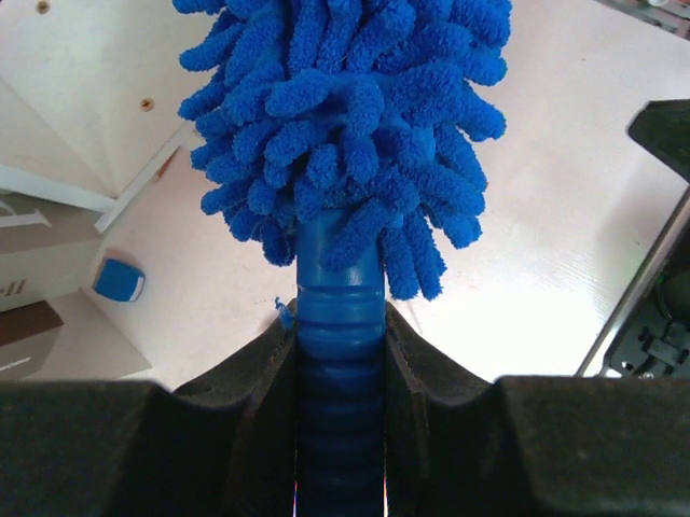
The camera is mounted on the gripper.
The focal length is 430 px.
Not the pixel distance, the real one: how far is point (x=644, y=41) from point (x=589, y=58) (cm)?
Roughly 5.7 centimetres
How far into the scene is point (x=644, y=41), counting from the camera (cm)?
Roughly 44.6 centimetres
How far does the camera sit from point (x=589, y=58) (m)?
Roughly 0.452 metres
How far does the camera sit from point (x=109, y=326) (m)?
Roughly 0.491 metres
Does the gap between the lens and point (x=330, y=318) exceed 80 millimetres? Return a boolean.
True
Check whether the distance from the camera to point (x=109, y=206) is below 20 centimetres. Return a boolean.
False
